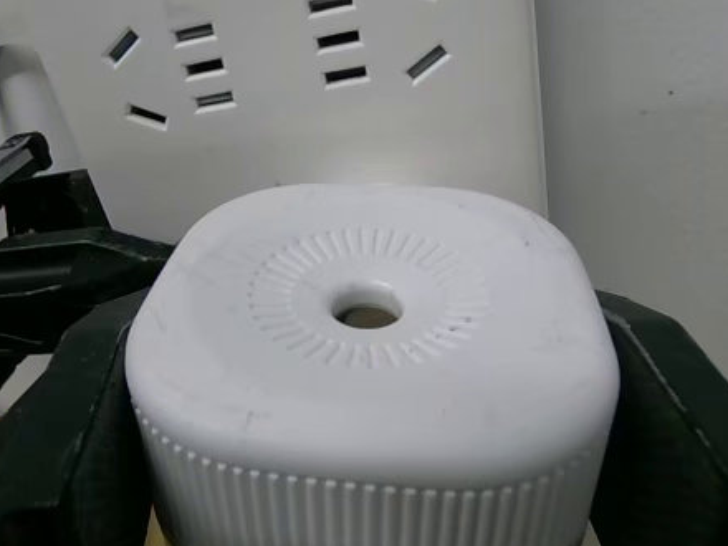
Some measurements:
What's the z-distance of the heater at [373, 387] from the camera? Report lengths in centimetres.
The heater at [373, 387] sits about 6.7 cm away.
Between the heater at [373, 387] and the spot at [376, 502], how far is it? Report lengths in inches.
Around 0.4 in, point to point.
